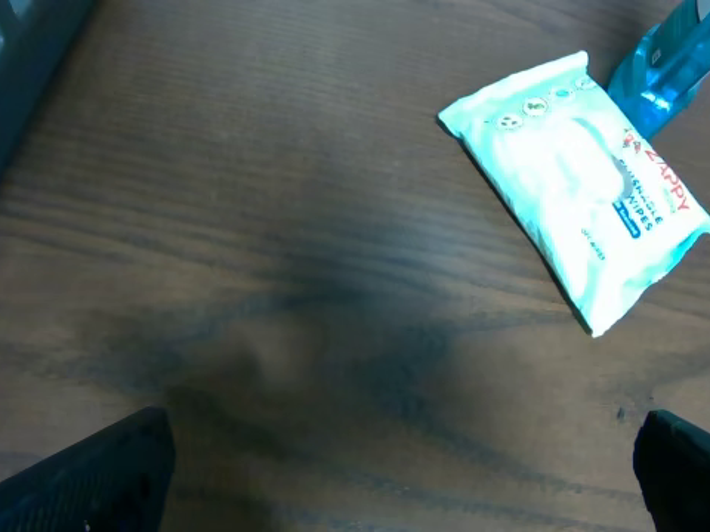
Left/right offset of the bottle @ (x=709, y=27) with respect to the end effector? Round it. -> 5 inches right
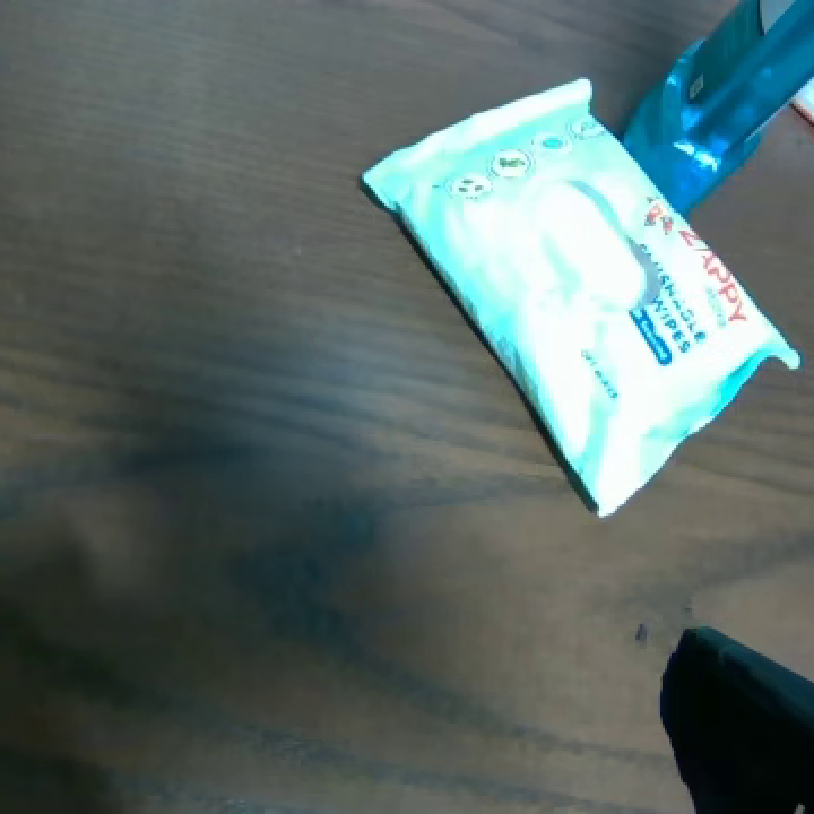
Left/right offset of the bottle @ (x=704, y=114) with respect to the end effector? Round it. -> 5 inches right
